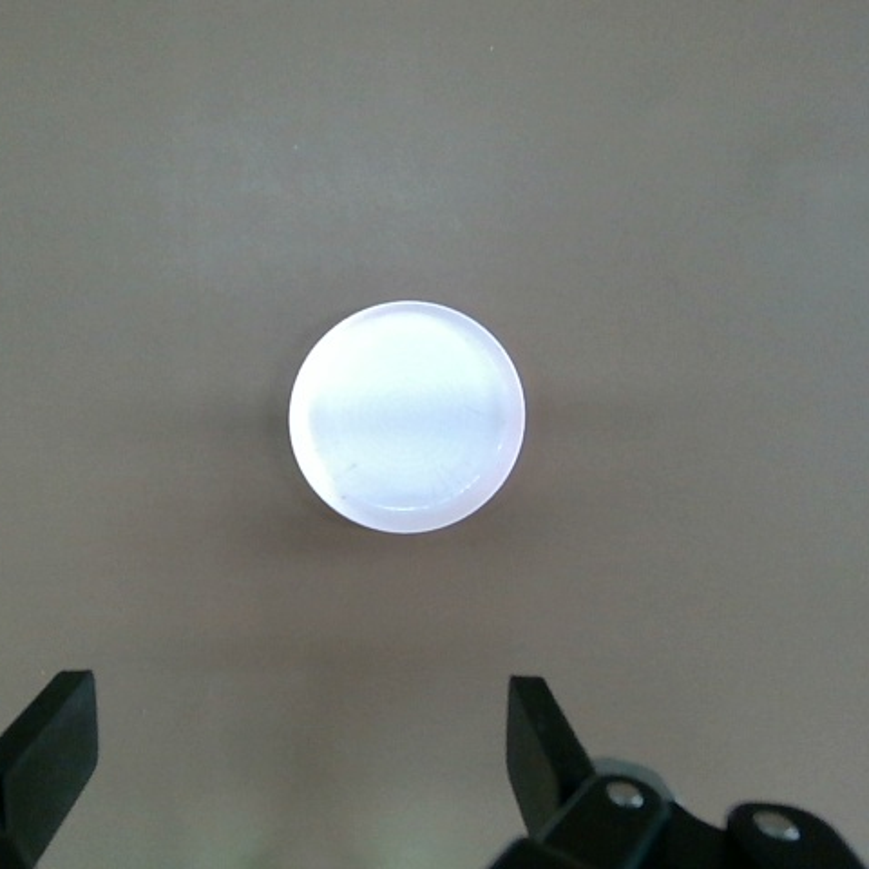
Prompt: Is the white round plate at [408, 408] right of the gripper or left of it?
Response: right

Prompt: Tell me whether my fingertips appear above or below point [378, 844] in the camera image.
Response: above

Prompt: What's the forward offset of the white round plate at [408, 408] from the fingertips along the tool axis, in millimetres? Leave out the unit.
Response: 406

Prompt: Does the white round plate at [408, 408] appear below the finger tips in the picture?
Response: no

